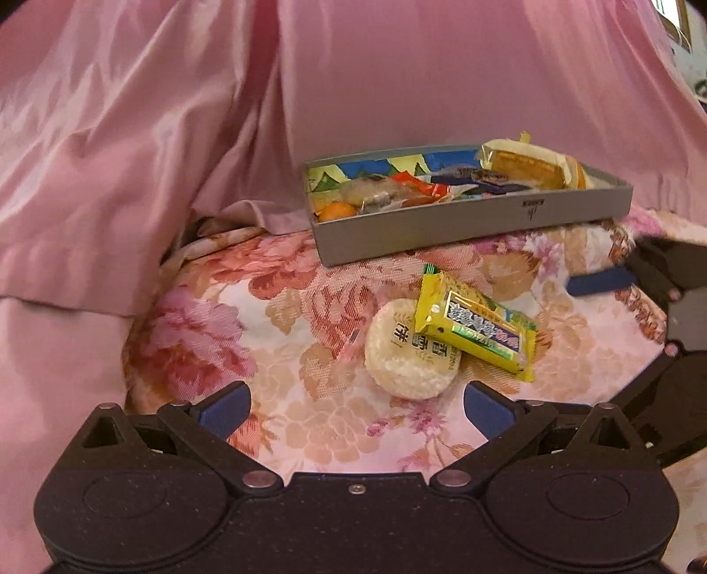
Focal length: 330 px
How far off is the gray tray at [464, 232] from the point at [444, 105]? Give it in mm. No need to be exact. Taking depth into account, the point at [444, 105] and the gray tray at [464, 232] are 303 mm apart.
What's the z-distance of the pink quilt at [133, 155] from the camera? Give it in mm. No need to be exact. From where the picture was taken, the pink quilt at [133, 155] is about 228 mm away.
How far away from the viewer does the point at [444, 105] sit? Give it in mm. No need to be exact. The point at [444, 105] appears at a camera distance of 418 mm.
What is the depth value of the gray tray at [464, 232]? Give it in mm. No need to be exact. From where the picture was taken, the gray tray at [464, 232] is about 242 mm away.
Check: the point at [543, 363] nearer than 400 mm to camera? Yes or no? Yes.
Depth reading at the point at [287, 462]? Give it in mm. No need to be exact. The image puts the point at [287, 462] at a depth of 195 mm.
